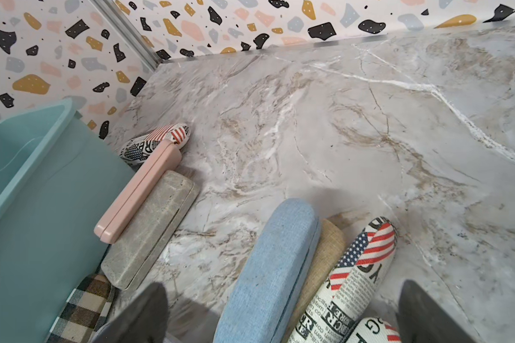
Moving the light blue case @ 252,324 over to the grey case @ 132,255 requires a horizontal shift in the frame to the left.
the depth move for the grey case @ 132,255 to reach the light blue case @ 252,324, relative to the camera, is closer
